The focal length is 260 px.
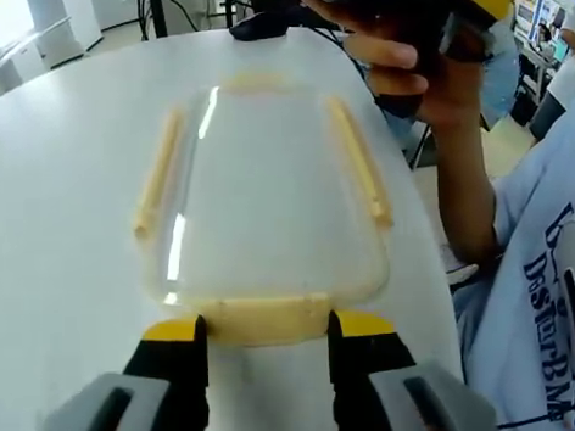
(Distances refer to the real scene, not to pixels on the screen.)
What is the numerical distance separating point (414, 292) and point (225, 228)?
0.406 feet

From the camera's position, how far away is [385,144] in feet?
0.671

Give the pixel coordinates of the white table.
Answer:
(26, 210)

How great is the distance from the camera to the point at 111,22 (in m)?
2.484

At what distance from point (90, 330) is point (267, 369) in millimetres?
108

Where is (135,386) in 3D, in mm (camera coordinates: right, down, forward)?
(-42, 51, 52)

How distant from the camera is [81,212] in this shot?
153mm

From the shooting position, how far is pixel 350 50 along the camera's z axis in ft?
0.452

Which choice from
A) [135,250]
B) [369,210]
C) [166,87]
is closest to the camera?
[135,250]

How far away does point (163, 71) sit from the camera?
0.267 m

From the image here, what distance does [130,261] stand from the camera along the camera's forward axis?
13.8 centimetres

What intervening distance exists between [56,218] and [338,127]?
25.5 cm

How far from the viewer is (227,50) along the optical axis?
0.980 feet

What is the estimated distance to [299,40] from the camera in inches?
12.78

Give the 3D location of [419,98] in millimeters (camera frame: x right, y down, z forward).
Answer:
(96, -80, 150)

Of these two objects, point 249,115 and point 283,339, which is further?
point 249,115

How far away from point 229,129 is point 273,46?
0.644 feet

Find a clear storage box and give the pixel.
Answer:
[263,192]

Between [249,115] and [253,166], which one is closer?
[253,166]
